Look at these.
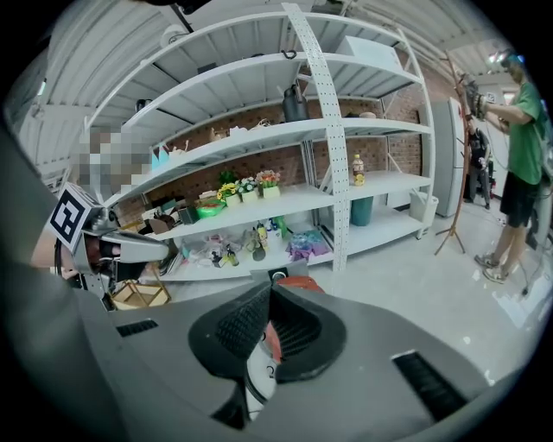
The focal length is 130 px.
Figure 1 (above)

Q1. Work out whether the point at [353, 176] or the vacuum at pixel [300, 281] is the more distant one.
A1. the point at [353, 176]

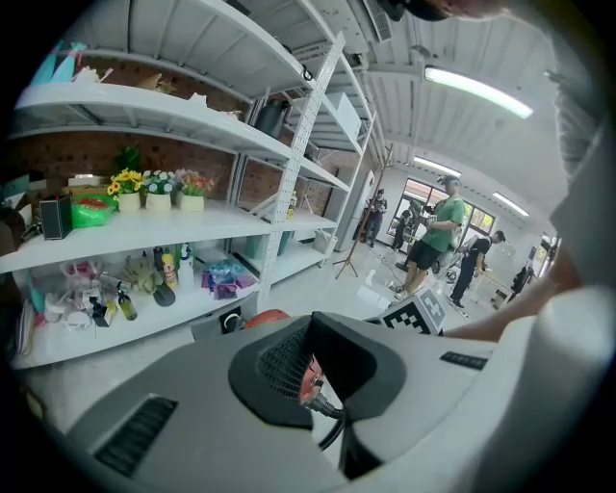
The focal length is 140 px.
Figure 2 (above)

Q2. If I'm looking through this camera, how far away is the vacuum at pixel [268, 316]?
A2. roughly 437 mm

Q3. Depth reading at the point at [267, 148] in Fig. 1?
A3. roughly 1102 mm

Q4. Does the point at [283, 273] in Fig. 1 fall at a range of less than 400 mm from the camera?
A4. no

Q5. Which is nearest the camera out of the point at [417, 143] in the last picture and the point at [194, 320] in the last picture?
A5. the point at [194, 320] in the last picture

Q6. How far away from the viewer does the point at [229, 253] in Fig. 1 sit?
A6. roughly 943 mm

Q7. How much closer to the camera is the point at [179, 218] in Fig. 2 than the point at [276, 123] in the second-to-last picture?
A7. 561 mm

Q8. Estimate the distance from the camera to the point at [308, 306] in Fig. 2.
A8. roughly 1154 mm

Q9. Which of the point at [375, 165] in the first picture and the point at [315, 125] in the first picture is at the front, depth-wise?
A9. the point at [315, 125] in the first picture

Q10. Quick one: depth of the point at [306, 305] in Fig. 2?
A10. roughly 1160 mm

